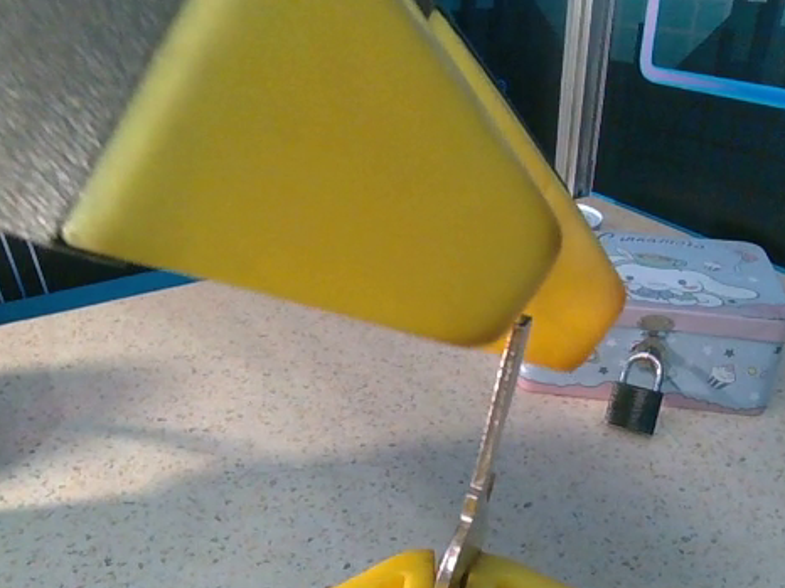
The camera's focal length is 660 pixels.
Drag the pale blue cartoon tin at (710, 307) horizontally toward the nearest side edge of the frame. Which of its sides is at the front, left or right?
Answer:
Right
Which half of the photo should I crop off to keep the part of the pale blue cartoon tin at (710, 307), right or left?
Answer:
Left
